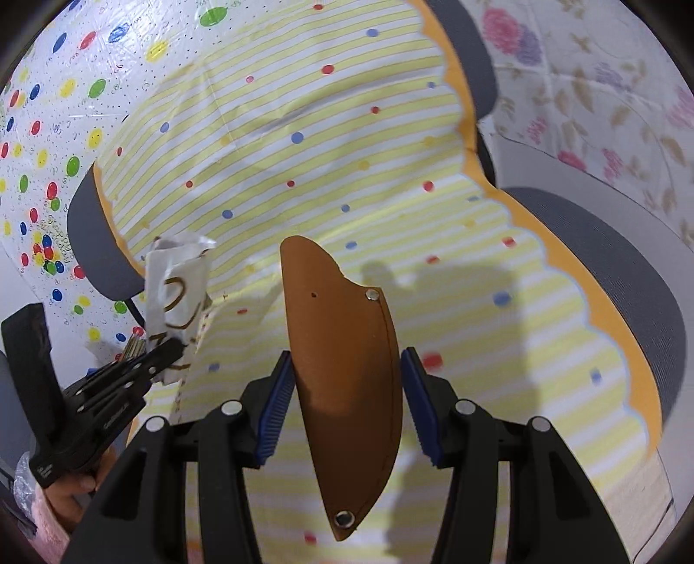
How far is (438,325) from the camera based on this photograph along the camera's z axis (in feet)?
0.67

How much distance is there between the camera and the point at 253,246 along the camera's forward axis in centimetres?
37.2

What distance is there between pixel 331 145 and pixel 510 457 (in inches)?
13.17

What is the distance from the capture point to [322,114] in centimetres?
26.6

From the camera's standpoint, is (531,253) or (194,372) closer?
(531,253)

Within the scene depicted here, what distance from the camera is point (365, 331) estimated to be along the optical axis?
4.80 inches

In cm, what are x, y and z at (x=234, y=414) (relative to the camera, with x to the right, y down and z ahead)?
(-3.5, 3.8, 7.3)

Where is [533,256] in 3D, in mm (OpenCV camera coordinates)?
(172, -33, 201)

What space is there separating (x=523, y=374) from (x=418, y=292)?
119mm

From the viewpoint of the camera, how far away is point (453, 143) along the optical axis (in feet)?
0.97

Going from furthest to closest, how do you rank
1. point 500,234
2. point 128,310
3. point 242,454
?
point 128,310 > point 500,234 > point 242,454

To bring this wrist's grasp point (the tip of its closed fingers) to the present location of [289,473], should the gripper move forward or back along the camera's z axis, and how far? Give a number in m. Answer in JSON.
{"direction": "forward", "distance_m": 0.028}

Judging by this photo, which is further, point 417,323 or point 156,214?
point 156,214

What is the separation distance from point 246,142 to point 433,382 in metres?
0.32

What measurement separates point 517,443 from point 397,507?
0.348 feet

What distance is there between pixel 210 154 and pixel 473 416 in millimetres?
363

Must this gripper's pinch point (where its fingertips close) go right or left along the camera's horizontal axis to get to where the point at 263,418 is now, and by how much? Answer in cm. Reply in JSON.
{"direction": "left", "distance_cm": 2.8}

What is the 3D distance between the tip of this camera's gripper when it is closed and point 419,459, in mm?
81

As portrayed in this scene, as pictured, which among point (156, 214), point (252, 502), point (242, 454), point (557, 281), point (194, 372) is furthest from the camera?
point (156, 214)

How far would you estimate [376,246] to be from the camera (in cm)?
31.3

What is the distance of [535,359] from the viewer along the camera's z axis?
14.6cm

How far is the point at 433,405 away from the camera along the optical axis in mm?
80

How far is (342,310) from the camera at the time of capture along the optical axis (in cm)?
12.6

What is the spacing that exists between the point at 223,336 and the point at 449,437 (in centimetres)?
29.7

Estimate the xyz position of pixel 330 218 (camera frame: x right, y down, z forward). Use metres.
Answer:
(-0.023, -0.104, 0.364)

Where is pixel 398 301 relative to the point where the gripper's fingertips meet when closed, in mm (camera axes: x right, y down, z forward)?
(46, -29, 110)
